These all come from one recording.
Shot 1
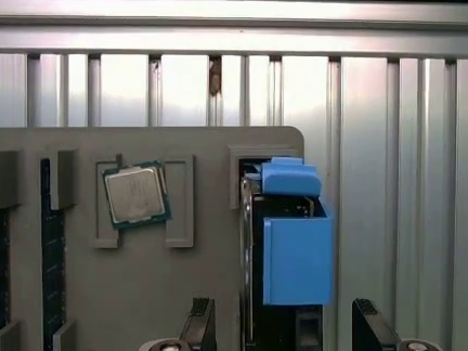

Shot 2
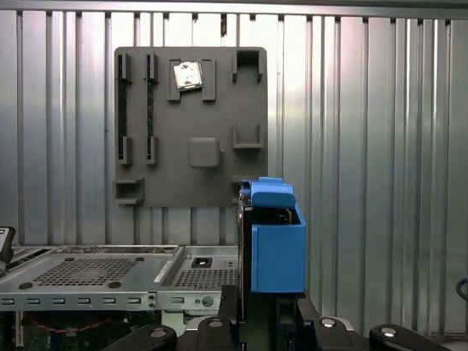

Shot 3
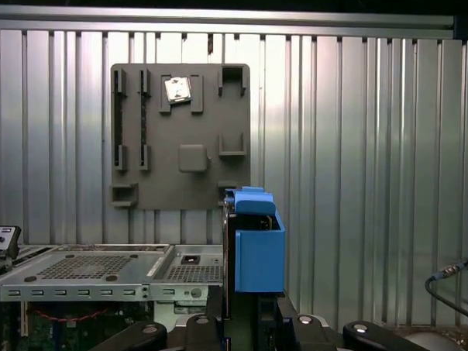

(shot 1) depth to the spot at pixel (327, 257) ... 5 inches
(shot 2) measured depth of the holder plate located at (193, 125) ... 18 inches
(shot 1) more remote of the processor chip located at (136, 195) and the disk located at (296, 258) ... The processor chip
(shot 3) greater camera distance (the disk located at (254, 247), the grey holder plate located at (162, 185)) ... The grey holder plate
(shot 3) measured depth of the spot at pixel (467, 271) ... 19 inches
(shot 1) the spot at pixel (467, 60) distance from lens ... 11 inches
